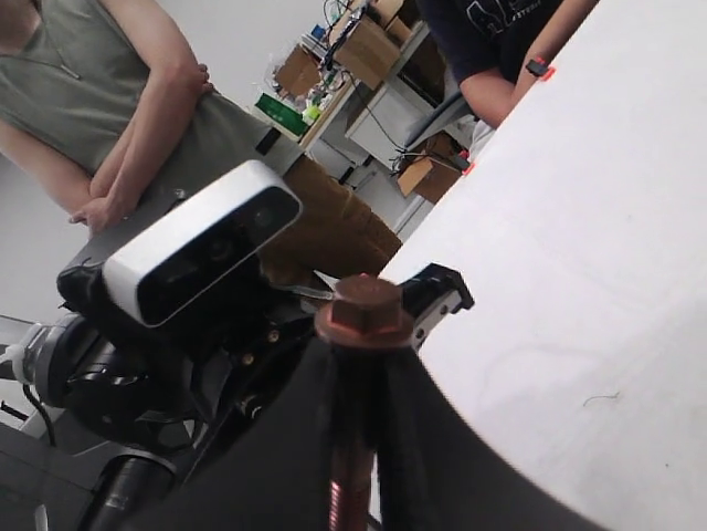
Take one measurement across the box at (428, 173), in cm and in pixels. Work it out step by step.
Real size: about 20.4 cm
Edge pixels: (412, 191), (453, 146)
Size in pixels = sqrt((453 - 412)^2 + (191 - 146)^2) = 61 px
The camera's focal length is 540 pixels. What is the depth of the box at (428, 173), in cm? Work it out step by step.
Depth = focal length * real size / size in pixels = 540 * 20.4 / 61 = 180.6 cm
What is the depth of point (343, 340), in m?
0.10
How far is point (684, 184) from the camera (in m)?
0.32
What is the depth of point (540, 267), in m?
0.38
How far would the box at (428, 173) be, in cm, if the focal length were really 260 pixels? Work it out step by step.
Depth = focal length * real size / size in pixels = 260 * 20.4 / 61 = 87.0 cm
